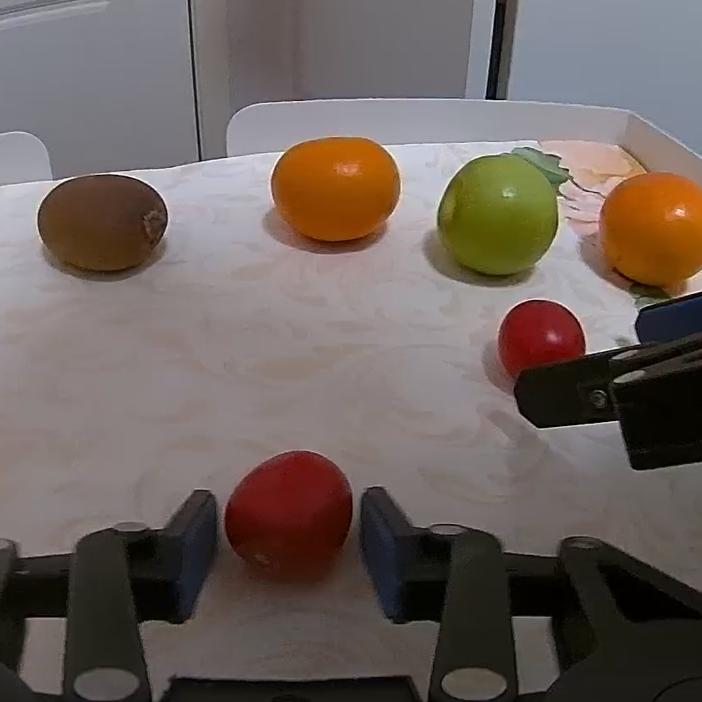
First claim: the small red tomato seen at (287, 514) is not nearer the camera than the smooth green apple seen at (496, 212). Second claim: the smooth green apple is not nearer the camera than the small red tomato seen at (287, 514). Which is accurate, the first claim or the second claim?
The second claim.
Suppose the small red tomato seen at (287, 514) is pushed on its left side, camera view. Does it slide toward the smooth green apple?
Yes.
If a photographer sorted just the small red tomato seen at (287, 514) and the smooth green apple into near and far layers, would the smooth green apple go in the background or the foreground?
The background.
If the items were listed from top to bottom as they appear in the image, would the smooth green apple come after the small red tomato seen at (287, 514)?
No.
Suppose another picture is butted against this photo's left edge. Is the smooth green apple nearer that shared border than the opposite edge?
No.
